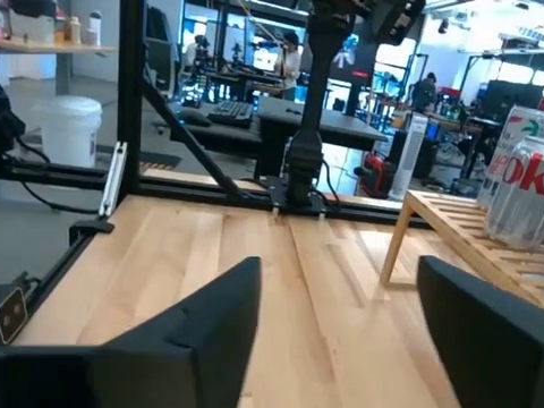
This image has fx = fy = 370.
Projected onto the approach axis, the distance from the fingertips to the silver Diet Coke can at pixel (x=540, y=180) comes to 0.282m.
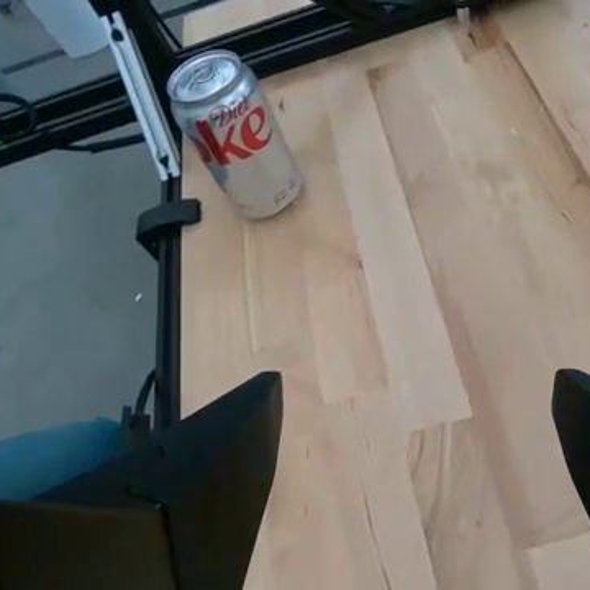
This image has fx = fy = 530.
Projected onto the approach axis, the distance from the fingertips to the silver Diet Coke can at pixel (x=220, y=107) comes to 0.288m.
